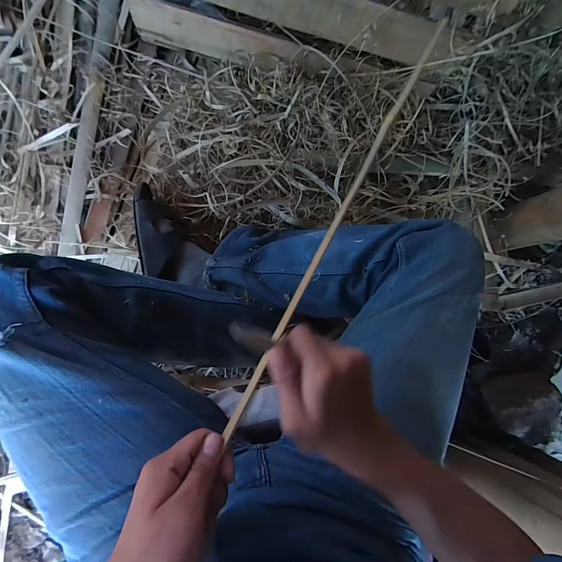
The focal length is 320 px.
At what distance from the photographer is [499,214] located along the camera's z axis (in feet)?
2.273

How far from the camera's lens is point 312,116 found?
0.592 metres

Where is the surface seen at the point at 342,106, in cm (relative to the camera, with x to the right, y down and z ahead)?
(11.8, -33.5, 60.8)

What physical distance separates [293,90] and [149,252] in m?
0.399

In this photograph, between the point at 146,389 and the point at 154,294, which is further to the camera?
the point at 154,294

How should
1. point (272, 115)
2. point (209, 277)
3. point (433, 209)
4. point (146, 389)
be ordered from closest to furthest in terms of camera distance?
point (146, 389) < point (209, 277) < point (272, 115) < point (433, 209)

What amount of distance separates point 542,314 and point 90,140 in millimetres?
1029

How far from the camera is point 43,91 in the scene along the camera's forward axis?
58.4cm

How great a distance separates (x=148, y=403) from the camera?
35.3 centimetres

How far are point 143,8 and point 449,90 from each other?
602 millimetres

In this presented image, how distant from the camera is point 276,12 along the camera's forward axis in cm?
51.8

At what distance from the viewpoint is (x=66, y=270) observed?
0.398 metres

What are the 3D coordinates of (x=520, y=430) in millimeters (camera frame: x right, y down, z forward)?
(494, 309, 655)

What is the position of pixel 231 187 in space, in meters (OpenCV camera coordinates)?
(-0.097, -0.181, 0.615)

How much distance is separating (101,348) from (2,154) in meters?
0.478

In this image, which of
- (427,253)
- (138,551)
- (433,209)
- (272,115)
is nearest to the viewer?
(138,551)

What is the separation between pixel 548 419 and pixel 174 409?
717 mm

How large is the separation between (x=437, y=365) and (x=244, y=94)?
56.3cm

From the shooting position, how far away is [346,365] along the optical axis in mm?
250

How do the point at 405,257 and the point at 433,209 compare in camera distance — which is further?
the point at 433,209

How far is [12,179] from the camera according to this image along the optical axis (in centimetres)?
58.6

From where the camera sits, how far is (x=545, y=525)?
1.418 ft
